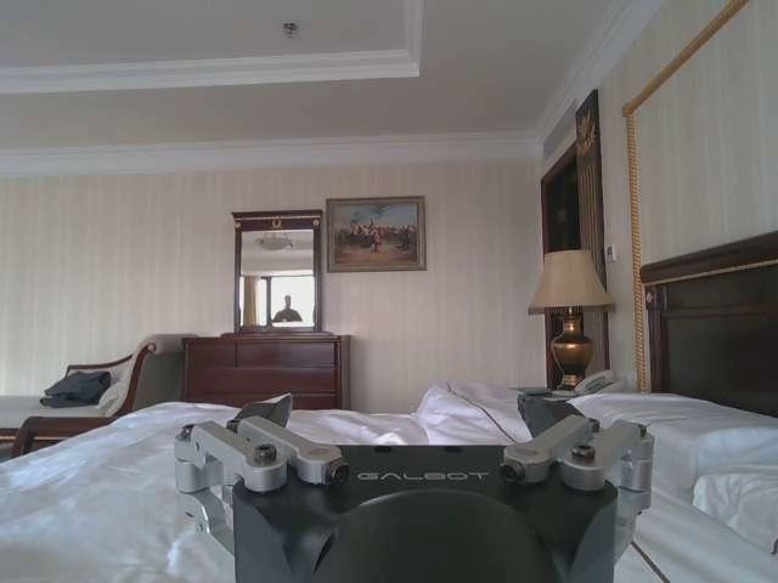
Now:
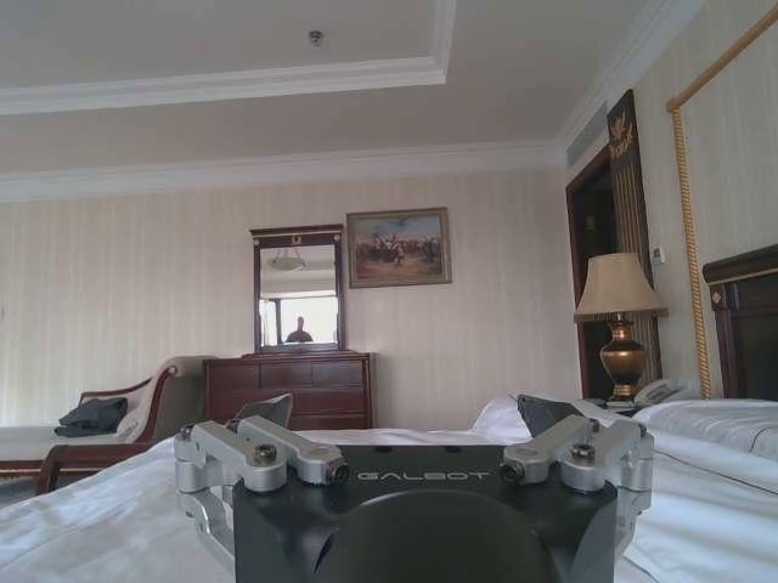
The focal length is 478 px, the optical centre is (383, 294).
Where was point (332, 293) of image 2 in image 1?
[311, 273]
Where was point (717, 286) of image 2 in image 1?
[650, 287]
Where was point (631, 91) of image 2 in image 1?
[596, 91]
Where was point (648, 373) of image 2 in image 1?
[594, 365]
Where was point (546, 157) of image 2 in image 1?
[523, 149]
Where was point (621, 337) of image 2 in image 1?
[571, 329]
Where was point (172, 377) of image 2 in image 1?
[150, 353]
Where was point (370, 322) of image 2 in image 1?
[345, 305]
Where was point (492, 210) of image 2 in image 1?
[468, 200]
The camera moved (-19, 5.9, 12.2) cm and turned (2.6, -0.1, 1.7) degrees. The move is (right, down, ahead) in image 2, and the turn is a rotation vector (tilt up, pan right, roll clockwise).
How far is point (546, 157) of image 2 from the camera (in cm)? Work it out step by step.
Match in image 1: (523, 149)
Lens distortion: small
Corrected for the turn = (523, 149) rotated by (-2.6, 0.1, -1.7) degrees = (518, 168)
Disparity in x = 518 - 546 = -28 px
Pixels from centre = 518 - 383 = 135 px
Depth = (focal length * move right - pixels from centre * move ahead) / disparity = (478 * (-19) - 135 * 12.2) / (-28) = (-9082 - 1647) / (-28) = -10729 / (-28) = 383.2 cm
